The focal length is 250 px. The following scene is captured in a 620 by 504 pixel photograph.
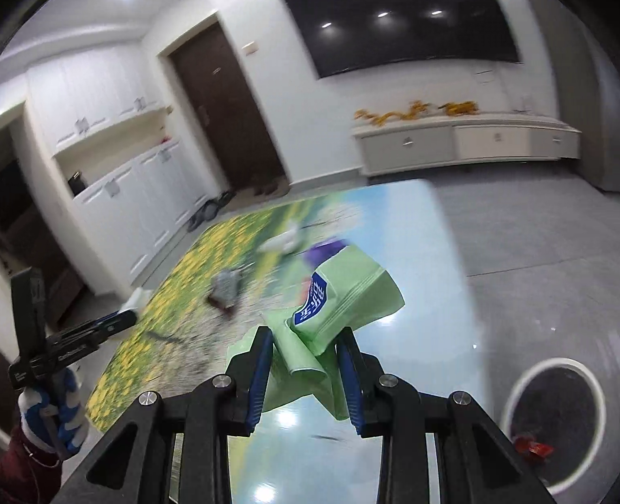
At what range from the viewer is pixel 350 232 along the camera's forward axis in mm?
405

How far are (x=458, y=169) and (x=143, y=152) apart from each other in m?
2.82

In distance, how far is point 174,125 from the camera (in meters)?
2.18

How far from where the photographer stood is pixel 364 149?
142.0 cm

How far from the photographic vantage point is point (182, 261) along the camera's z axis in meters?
0.57

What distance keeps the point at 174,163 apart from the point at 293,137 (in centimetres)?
132.6

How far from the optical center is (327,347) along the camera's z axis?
108 millimetres

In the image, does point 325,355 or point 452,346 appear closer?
point 325,355

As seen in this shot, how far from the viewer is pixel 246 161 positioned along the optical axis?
2.58 m

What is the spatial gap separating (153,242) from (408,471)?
2302mm

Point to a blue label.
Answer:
(312,301)

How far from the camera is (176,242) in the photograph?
2125mm

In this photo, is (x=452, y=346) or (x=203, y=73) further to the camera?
(x=203, y=73)

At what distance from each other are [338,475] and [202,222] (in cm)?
252.9

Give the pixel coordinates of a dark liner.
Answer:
(551, 425)

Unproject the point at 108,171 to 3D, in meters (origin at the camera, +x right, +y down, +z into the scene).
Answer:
(-1.776, -0.765, 1.593)

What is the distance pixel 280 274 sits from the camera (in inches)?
14.91

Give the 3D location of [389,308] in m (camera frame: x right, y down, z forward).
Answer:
(0.040, 0.028, 0.118)

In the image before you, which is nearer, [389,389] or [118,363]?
[389,389]
